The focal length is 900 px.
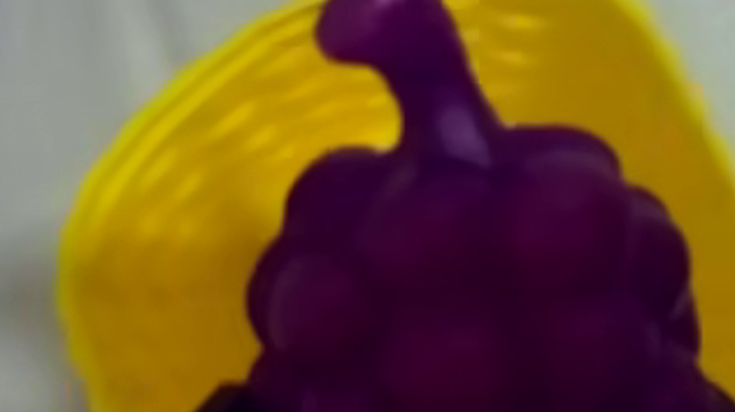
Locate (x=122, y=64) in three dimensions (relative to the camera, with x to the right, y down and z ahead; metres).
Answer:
(-0.111, -0.064, 0.391)

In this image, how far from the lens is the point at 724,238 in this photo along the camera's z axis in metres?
0.244

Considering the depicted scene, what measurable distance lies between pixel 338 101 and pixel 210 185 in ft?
0.170

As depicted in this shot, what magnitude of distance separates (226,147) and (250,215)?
45mm

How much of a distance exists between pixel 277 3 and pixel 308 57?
11.4 cm

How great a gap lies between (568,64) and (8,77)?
26.5 centimetres

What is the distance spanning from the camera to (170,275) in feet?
0.990

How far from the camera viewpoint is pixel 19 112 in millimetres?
400

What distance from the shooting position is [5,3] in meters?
0.410

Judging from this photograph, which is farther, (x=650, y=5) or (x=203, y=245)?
(x=650, y=5)

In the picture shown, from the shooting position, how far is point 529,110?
1.073ft

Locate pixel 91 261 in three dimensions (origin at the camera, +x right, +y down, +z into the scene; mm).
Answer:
(-84, 16, 264)

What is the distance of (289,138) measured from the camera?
0.311m

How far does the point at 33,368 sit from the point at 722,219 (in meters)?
0.297

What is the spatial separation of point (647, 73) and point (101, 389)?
0.598 ft

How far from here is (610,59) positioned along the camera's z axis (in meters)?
0.263

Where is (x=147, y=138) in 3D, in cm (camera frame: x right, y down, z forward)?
(-6.6, -2.0, 26.3)

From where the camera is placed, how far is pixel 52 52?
400mm

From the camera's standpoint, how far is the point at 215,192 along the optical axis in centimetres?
30.6
